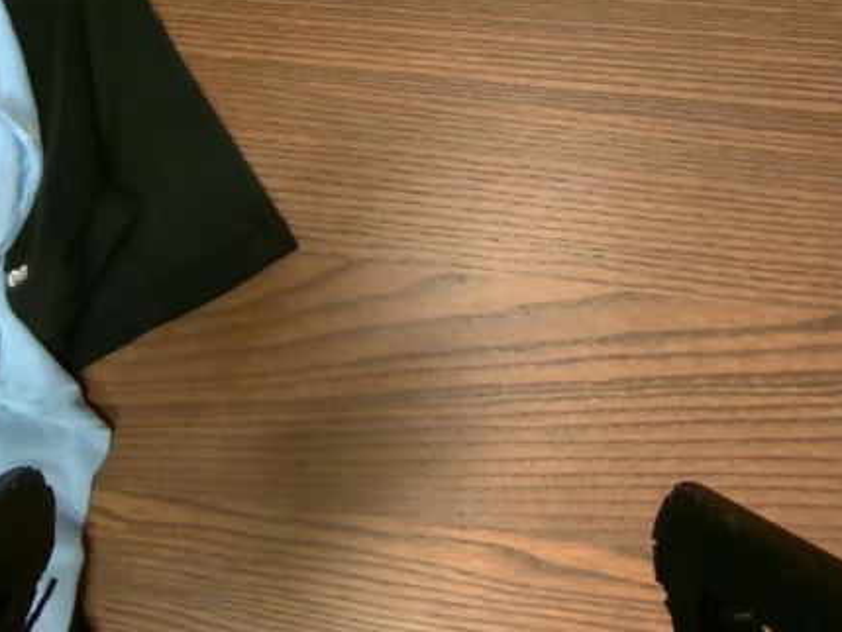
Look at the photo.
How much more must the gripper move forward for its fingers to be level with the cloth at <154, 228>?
approximately 20.8 cm
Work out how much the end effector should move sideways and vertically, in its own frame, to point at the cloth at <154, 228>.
9.6 cm to the left and 3.8 cm down
